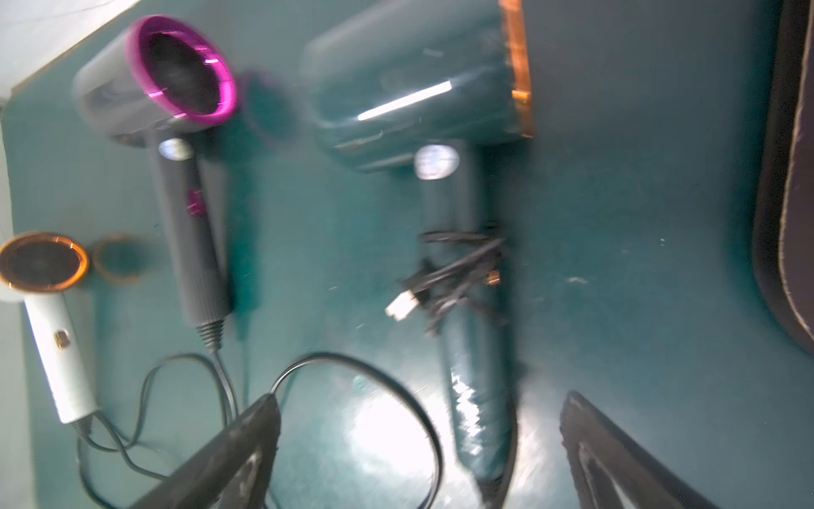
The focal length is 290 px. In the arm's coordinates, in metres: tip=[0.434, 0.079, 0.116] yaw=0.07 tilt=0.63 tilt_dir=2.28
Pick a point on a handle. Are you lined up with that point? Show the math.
Handle: pixel (476, 396)
Where the gripper would land, going straight down: (465, 352)
Gap right in the picture ≈ 0.004 m
Gap up in the picture ≈ -0.022 m
Picture right, in the arm's axes = (cos(yaw), sin(yaw)) = (cos(0.07), sin(0.07)) = (0.998, 0.070)
Picture up, in the arm's axes = (-sin(yaw), cos(yaw)) = (-0.070, 0.998)
Move = gap right × picture right + gap up × picture up = 0.004 × (0.998, 0.070) + (-0.022) × (-0.070, 0.998) = (0.006, -0.022) m
Target = tip + move = (0.434, 0.079) + (0.006, -0.022) = (0.440, 0.057) m
Length of the move = √(0.006² + (-0.022)²) = 0.023 m
Lined up (within 0.02 m)? 0.023 ≥ 0.02, so no
